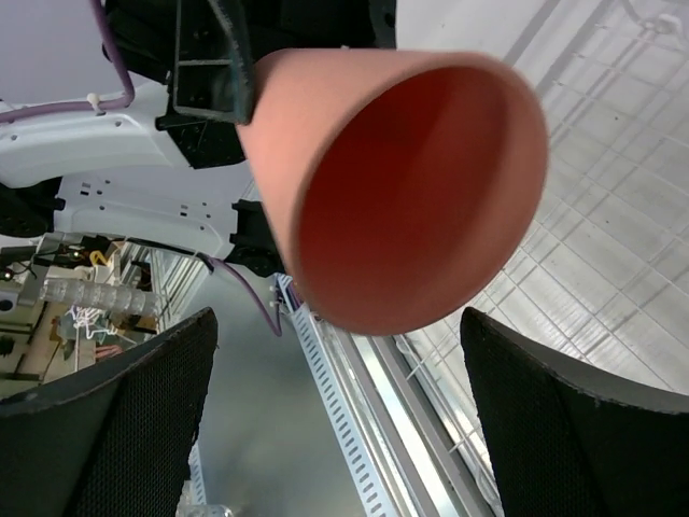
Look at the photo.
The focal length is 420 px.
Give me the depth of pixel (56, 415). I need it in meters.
Approximately 0.066 meters.
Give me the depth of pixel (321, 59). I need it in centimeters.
13.0 centimeters or so.
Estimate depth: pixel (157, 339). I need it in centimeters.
Looks like 11.5 centimeters.
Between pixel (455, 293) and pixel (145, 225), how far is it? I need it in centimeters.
Somewhere around 43.2 centimeters.
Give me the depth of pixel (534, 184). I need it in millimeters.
It's 125 millimeters away.
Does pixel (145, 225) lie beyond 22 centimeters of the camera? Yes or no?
Yes.
